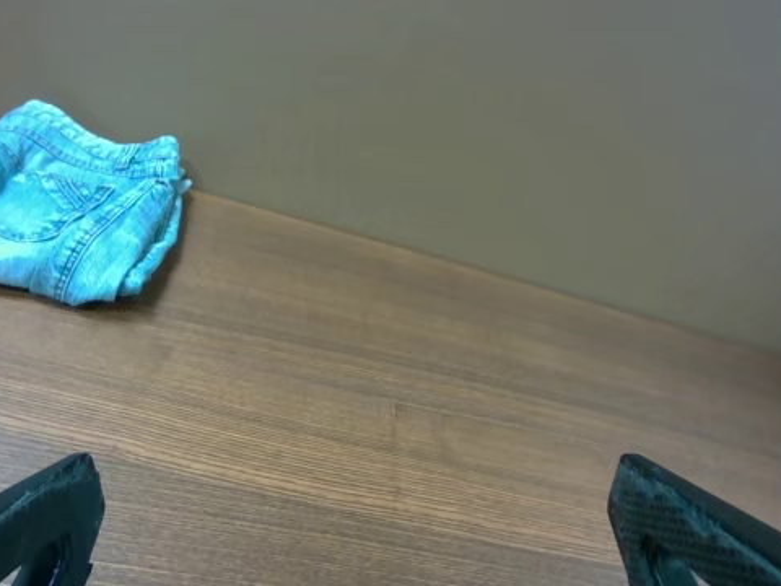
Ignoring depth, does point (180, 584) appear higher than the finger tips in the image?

No.

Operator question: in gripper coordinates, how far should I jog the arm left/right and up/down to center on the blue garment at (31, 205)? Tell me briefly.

Move the gripper 26.3 centimeters left and 4.9 centimeters down.

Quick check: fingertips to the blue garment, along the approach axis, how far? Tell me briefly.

It's 33.6 centimeters.

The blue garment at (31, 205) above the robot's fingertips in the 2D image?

Yes.

